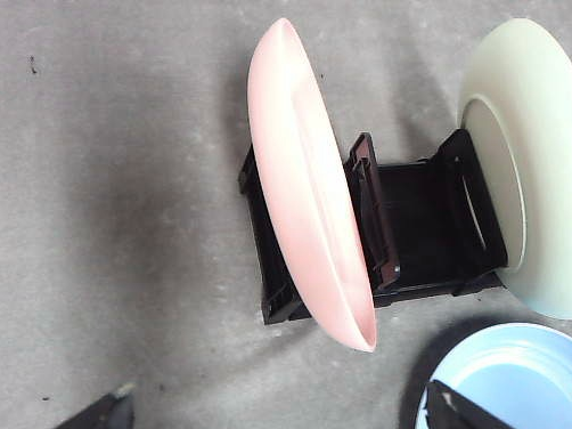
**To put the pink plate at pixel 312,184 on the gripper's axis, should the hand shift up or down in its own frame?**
Up

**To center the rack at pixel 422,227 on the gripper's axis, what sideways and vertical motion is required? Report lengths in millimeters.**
Right 115 millimeters, down 42 millimeters

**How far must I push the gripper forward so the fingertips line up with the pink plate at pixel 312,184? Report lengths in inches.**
Approx. 5.1 inches

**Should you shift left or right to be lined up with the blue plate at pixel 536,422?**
Right

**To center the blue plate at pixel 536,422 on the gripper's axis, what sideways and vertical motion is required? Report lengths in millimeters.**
Right 201 millimeters, down 183 millimeters

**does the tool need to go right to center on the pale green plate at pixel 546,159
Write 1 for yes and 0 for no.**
1

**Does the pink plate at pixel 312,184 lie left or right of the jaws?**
Right

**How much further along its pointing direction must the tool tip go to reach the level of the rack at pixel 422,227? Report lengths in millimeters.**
Approx. 306 millimeters

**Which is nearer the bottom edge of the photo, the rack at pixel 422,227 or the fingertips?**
The fingertips

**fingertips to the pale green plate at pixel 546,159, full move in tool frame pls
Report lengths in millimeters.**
Right 132 millimeters, up 34 millimeters, forward 160 millimeters

